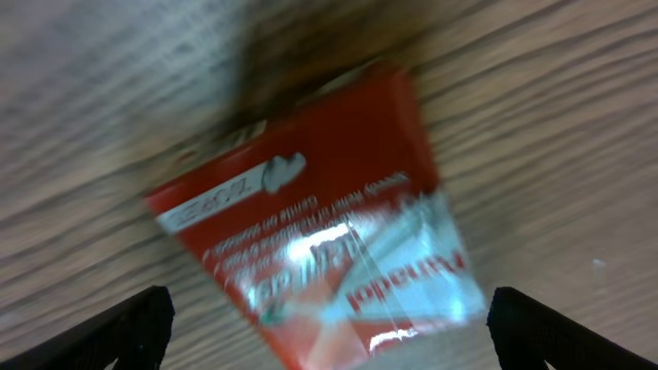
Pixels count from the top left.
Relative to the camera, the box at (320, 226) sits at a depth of 9 centimetres.
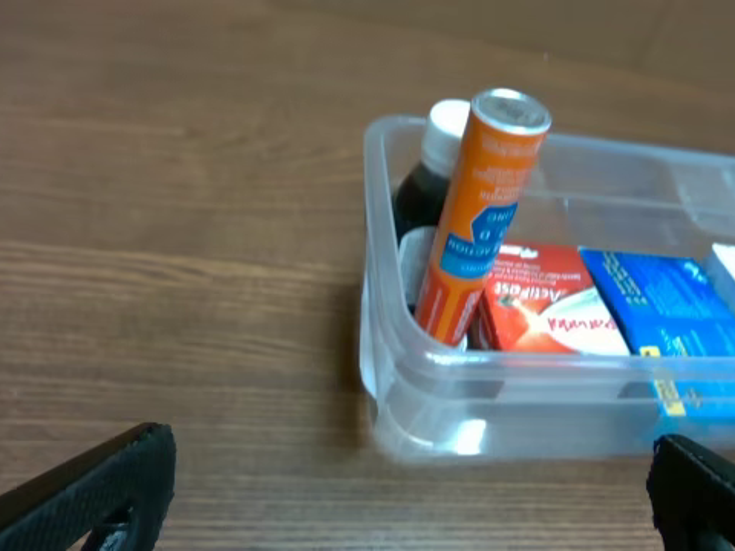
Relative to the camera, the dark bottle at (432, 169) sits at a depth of 21 centimetres.
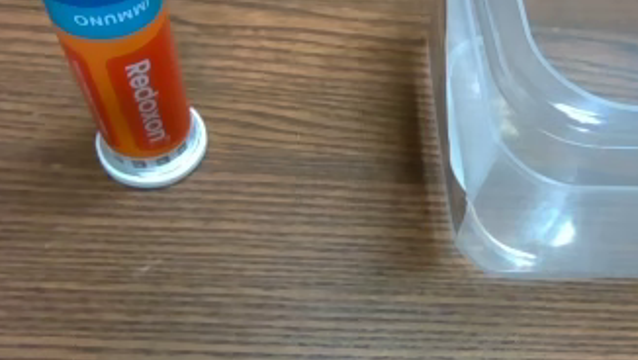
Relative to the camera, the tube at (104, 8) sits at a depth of 15 centimetres.
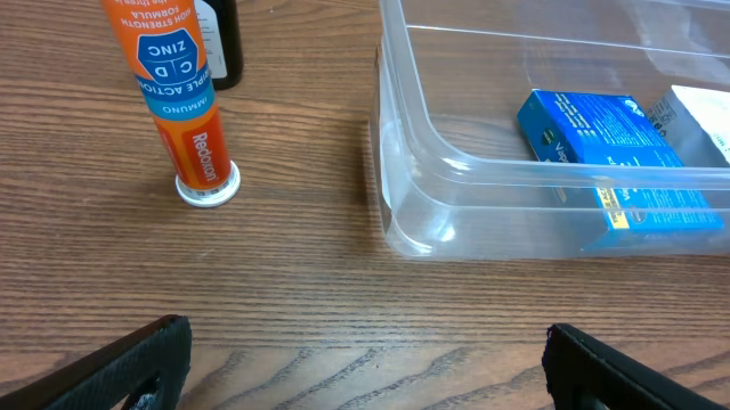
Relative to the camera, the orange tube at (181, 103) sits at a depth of 14 centimetres.
